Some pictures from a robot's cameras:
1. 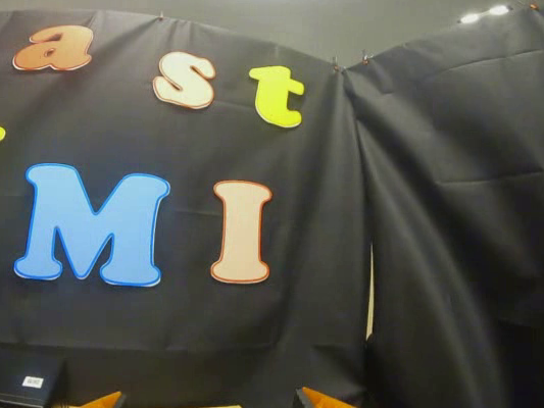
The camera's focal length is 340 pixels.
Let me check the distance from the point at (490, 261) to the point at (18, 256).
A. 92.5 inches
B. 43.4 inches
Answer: B. 43.4 inches
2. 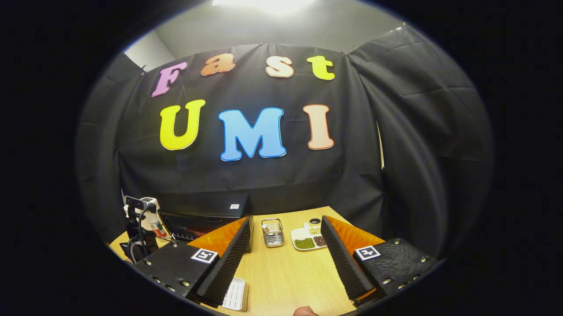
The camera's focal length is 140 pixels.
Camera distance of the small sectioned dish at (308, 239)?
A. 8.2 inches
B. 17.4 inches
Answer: B. 17.4 inches
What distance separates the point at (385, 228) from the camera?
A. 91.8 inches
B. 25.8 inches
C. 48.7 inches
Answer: B. 25.8 inches
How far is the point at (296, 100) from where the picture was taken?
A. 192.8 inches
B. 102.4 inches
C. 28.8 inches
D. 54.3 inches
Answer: C. 28.8 inches
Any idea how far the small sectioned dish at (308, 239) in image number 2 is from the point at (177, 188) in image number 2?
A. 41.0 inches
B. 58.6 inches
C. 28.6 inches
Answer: C. 28.6 inches
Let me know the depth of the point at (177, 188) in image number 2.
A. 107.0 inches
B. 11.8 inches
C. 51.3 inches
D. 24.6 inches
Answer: D. 24.6 inches
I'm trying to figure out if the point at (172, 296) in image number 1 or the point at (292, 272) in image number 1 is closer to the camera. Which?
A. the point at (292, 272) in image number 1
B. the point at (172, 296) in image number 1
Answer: B. the point at (172, 296) in image number 1
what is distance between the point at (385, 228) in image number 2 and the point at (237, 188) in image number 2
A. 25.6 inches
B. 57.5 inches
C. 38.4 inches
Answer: C. 38.4 inches
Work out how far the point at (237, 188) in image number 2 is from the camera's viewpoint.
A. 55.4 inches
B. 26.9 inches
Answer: B. 26.9 inches
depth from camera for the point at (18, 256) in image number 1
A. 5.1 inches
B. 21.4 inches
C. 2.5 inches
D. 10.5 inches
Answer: B. 21.4 inches
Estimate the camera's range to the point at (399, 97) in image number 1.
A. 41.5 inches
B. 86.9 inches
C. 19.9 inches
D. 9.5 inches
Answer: A. 41.5 inches
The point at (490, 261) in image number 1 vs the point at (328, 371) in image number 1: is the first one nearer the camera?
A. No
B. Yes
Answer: B. Yes
